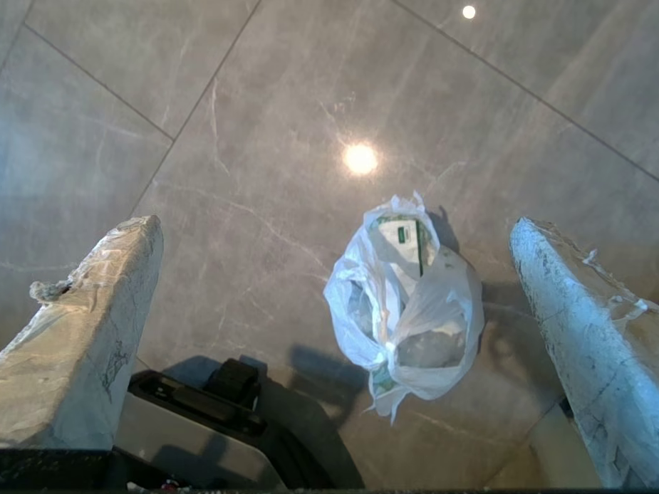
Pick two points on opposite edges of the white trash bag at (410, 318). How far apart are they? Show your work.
Actual size ≈ 21.5 cm
Edges: (359, 229), (450, 388)
Size in the image = √((450 − 359)² + (388 − 229)²) = 183 px
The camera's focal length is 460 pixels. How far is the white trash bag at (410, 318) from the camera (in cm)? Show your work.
Distance = focal length × actual size / size in the image = 460 × 21.5 / 183 = 54.0 cm
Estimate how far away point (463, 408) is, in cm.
81.7
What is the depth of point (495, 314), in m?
0.783
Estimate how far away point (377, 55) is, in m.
0.787
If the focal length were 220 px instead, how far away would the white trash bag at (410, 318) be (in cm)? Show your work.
Distance = focal length × actual size / size in the image = 220 × 21.5 / 183 = 25.8 cm
